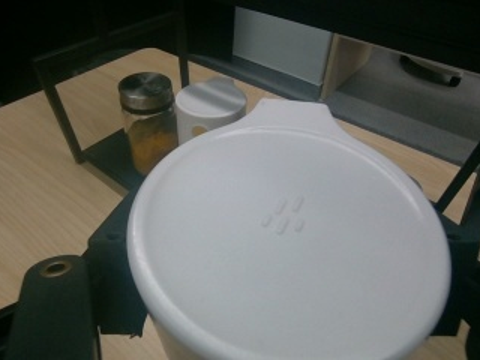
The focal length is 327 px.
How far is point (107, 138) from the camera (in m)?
0.466
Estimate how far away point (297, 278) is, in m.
0.065
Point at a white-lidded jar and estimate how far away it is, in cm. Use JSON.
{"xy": [290, 231], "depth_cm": 7.2}
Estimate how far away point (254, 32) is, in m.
1.714
